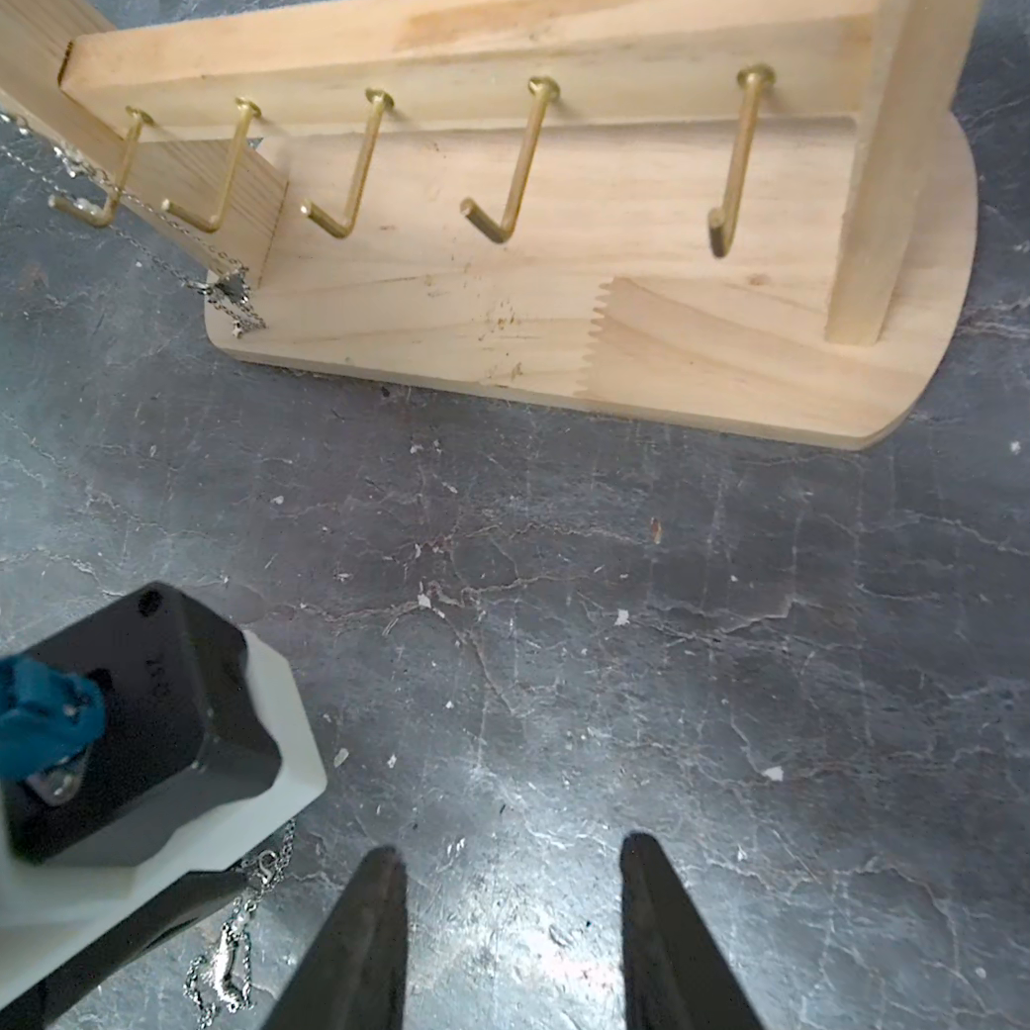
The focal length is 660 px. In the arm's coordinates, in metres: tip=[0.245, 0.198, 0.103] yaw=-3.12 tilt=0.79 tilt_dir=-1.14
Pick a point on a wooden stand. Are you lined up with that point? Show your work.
Wooden stand: pixel (652, 311)
Going straight down, the gripper lands at: (638, 812)
Offset right in the image ~ 0.012 m
Offset up in the image ~ 0.130 m
Image right, in the arm's axes = (cos(yaw), sin(yaw)) = (cos(-3.12), sin(-3.12)) = (-1.000, -0.022)
Image up, in the arm's axes = (-sin(yaw), cos(yaw)) = (0.022, -1.000)
Move = offset right * image right + offset up * image up = 0.012 * (-1.000, -0.022) + 0.130 * (0.022, -1.000) = (-0.009, -0.130) m
Goal = tip + move = (0.245, 0.198) + (-0.009, -0.130) = (0.236, 0.068) m
Length of the move = sqrt((-0.009)**2 + (-0.130)**2) = 0.130 m
Lined up (within 0.02 m)? 0.130 >= 0.02, so no
